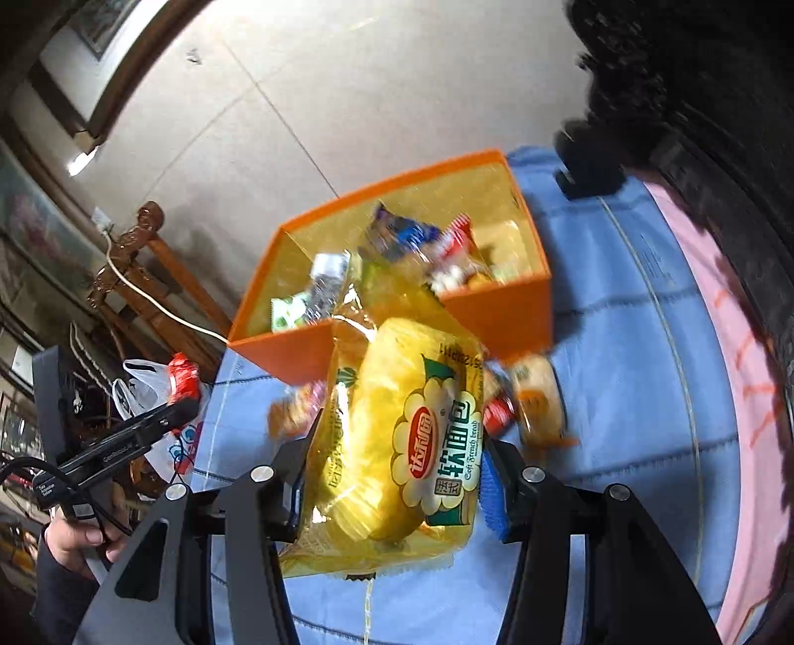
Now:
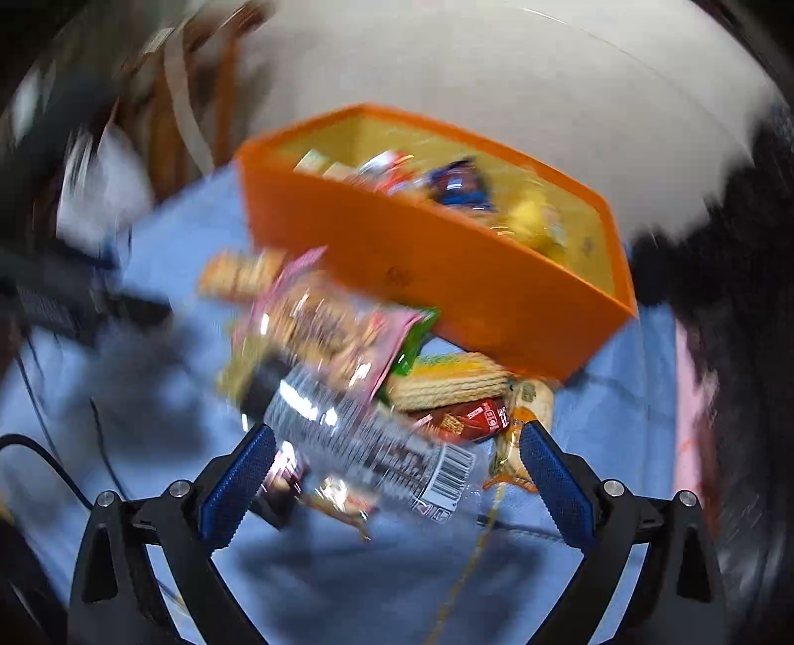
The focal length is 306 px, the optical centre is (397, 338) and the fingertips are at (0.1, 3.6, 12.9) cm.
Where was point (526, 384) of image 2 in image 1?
[517, 367]
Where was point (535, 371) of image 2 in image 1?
[523, 350]
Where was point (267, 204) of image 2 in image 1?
[273, 363]
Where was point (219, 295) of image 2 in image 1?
[288, 434]
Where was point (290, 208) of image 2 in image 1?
[289, 356]
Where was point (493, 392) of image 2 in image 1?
[493, 394]
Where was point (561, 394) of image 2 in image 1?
[557, 350]
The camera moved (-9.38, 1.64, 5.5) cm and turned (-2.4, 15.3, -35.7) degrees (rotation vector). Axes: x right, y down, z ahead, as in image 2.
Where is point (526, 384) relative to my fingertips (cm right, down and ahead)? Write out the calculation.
Match in image 1: (517, 367)
Lens distortion: small
Without the rotation = (517, 367) rotated by (2.4, -15.3, 35.7) degrees = (402, 390)
Disparity in x = 402 - 526 = -124 px
Pixels from centre = 402 - 397 = 5 px
Depth = (focal length * move right - pixels from centre * move ahead) / disparity = (306 * (-9.38) - 5 * 5.5) / (-124) = (-2870.28 - 27.5) / (-124) = -2897.78 / (-124) = 23.4 cm
Right of the camera: about 10.6 cm
Down from the camera: about 3.8 cm
Offset = (right, down, depth) - fingertips = (10.6, 3.8, 23.4) - (0.1, 3.6, 12.9) = (10.5, 0.2, 10.5) cm
Between the fingers? no
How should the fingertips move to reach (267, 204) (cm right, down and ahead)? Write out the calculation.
Match in image 1: (273, 363)
Lens distortion: too large to triangulate
Estimated depth: about 23.1 cm
Right of the camera: about -11.4 cm
Down from the camera: about -11.7 cm
Offset = (right, down, depth) - fingertips = (-11.4, -11.7, 23.1) - (0.1, 3.6, 12.9) = (-11.5, -15.3, 10.2) cm
Between the fingers? no
